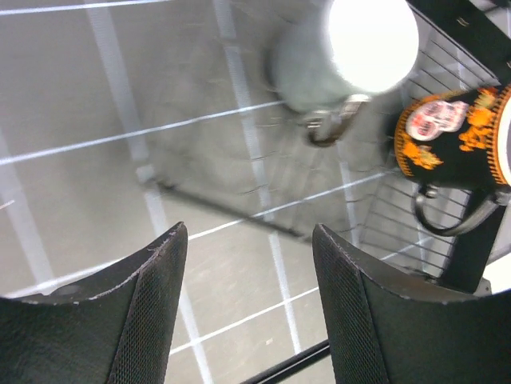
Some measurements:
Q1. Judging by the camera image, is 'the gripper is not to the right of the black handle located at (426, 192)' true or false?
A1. true

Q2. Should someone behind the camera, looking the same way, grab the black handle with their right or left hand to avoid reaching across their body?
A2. right

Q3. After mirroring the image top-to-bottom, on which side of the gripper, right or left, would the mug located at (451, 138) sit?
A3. right

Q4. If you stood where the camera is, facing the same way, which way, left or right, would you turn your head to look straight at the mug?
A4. right

